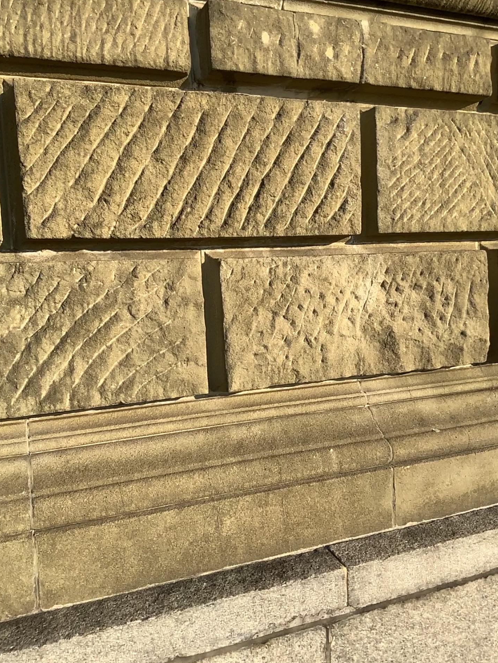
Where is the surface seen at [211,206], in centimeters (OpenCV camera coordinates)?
(-12, -40, 176)

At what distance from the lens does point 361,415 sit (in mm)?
2026

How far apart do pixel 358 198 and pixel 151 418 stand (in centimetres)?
104

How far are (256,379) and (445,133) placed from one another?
3.80 feet

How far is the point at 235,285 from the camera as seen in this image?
1.81 metres

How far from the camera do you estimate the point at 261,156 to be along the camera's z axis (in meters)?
1.80

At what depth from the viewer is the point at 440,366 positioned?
214 cm

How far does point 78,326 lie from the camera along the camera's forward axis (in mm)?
1636

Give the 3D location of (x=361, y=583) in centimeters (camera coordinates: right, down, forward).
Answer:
(36, 80, 177)

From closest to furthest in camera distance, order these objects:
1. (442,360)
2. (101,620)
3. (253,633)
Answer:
(101,620)
(253,633)
(442,360)

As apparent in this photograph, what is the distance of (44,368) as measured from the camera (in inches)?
63.3

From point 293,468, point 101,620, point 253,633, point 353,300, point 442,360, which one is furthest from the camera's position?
point 442,360

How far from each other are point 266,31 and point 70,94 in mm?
660

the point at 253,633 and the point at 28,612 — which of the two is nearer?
the point at 28,612

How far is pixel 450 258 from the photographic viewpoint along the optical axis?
210 cm

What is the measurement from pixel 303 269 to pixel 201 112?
0.60 m

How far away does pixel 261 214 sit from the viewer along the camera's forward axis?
5.96ft

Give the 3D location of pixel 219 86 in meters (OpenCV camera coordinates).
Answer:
(-0.09, -0.78, 1.76)

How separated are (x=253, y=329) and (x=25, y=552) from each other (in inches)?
36.7

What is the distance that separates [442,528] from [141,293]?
1.29 metres

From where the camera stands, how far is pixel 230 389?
1.87 metres

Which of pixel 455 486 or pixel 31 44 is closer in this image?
pixel 31 44

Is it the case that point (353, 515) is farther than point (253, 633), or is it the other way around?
point (353, 515)
